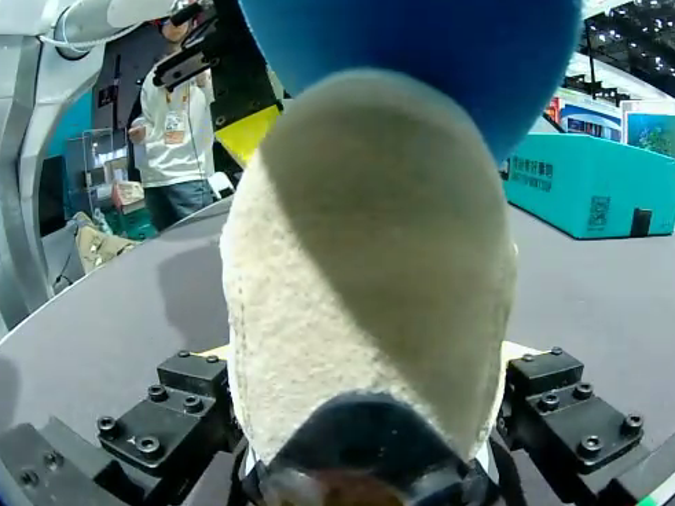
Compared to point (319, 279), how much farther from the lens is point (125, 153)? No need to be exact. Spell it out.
Two thousand five hundred sixty-nine millimetres
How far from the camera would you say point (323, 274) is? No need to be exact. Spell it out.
Fifty millimetres
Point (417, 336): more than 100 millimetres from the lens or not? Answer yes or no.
No
